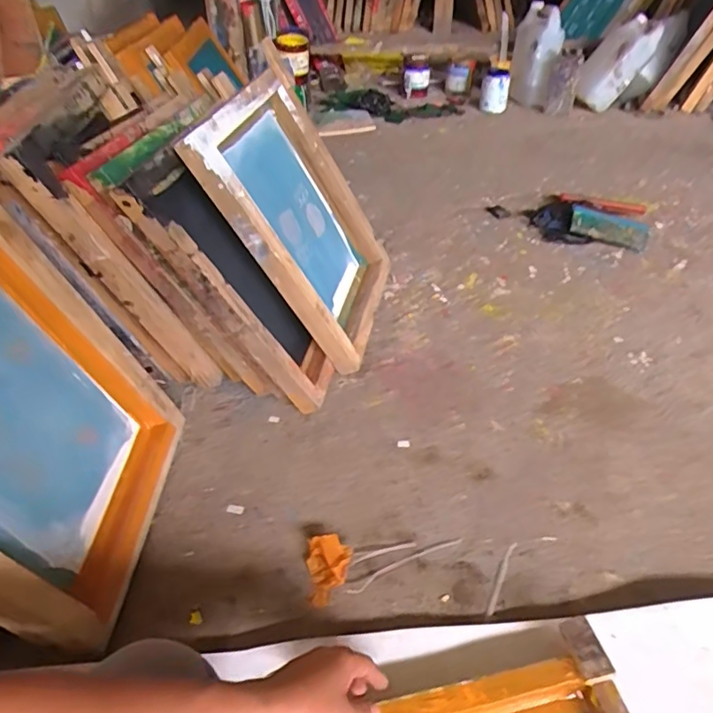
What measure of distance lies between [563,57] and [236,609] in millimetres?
1845

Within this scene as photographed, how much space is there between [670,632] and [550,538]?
0.170 m

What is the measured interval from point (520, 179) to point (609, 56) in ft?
2.137

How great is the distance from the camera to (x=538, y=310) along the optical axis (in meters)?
1.120

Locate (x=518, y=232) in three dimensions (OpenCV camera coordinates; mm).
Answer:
(405, -310, 1355)

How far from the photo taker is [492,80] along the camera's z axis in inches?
73.34

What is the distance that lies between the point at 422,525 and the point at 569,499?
8.81 inches

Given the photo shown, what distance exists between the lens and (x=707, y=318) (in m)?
1.094

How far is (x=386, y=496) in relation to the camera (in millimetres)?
811

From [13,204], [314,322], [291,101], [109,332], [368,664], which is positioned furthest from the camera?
[291,101]

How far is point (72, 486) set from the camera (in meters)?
0.692

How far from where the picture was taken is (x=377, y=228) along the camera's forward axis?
4.447 feet

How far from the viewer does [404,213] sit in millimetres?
1438

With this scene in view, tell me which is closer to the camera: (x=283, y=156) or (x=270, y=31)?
(x=283, y=156)

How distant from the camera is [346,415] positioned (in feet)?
3.047

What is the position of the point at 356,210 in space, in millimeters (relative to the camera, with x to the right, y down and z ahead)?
(1, -309, 1147)

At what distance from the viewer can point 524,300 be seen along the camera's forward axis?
1149 millimetres

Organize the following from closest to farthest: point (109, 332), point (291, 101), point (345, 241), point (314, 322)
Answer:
point (109, 332)
point (314, 322)
point (291, 101)
point (345, 241)

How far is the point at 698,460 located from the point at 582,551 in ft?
0.859

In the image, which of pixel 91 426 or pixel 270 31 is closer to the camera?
pixel 91 426

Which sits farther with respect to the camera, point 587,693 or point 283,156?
point 283,156

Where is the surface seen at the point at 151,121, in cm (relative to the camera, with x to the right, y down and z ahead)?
(-32.6, -37.4, 86.6)

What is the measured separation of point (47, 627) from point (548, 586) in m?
0.610
